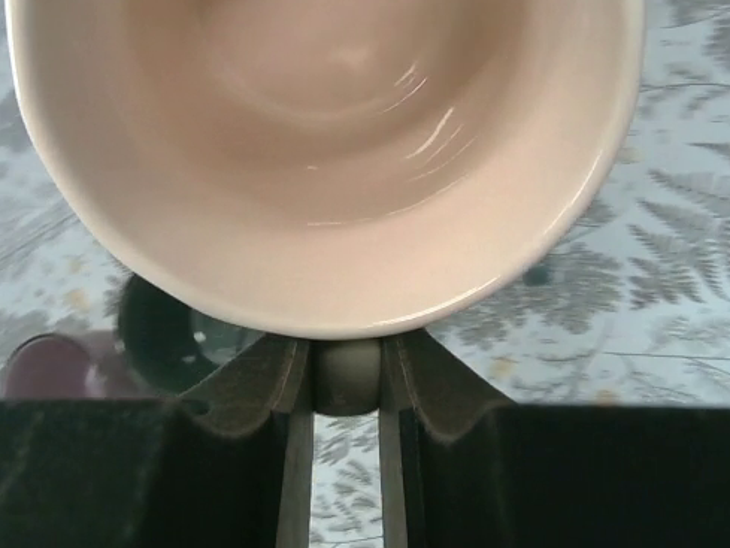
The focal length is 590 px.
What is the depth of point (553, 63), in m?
0.104
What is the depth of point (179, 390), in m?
0.360
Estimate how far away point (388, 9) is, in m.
0.133
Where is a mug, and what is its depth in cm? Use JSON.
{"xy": [327, 91], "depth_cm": 13.7}
